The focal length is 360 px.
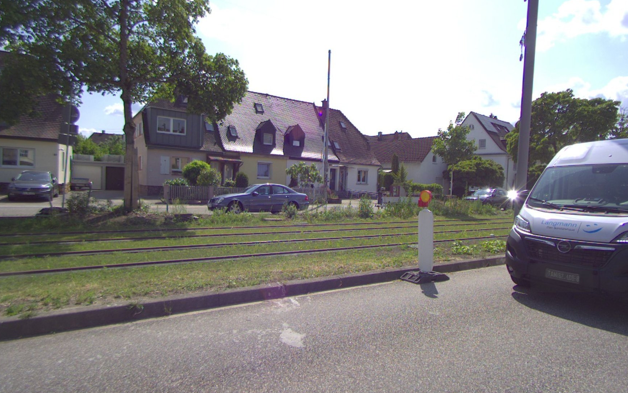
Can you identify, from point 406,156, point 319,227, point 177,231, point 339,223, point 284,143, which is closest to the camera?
point 177,231

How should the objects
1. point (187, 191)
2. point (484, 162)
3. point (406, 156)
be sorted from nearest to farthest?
1. point (187, 191)
2. point (484, 162)
3. point (406, 156)

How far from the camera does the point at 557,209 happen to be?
5.74m

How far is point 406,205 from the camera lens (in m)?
19.9

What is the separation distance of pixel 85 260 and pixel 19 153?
21490mm

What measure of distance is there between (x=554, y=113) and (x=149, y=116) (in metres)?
33.7

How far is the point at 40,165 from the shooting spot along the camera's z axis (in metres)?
22.2

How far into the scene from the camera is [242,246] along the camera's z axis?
8.57 m

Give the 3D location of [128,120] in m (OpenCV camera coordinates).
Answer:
(-6.79, -2.66, 12.80)

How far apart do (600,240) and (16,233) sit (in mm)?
12224

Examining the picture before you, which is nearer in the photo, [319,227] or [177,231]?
[177,231]

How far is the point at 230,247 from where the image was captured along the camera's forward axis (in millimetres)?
8268

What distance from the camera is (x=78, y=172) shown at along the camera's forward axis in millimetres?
30250

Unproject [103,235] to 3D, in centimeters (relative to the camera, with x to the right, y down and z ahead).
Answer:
(-532, 95, 882)

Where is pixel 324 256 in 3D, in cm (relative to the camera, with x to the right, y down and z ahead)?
(22, 121, 751)

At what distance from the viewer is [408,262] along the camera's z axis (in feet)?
22.6

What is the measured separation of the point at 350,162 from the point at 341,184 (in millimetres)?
2485

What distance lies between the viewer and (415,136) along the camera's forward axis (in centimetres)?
4645

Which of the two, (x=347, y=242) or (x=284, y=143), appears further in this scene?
(x=284, y=143)

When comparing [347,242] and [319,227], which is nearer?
[347,242]

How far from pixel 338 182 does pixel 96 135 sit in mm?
63485

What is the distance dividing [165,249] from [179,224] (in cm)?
413

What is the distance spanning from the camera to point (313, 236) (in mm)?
10427
